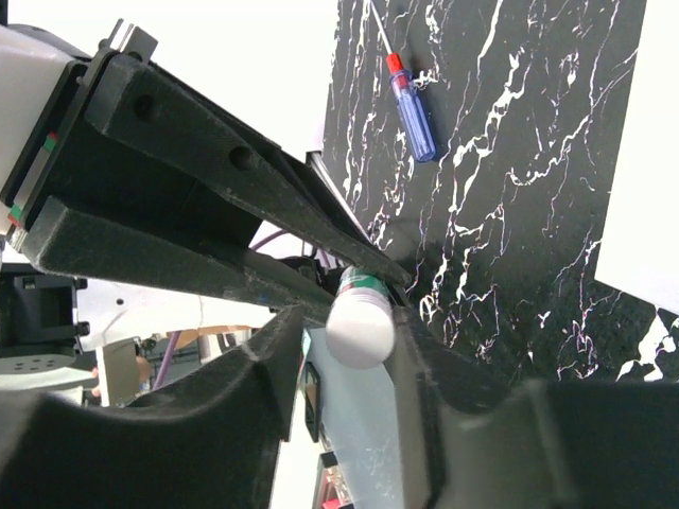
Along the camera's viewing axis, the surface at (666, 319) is 24cm out.
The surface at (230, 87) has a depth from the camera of 70cm.
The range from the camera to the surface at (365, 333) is 14cm.
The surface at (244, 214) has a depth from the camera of 20cm.
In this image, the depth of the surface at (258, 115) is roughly 74cm.
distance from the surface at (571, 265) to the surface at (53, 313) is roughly 44cm
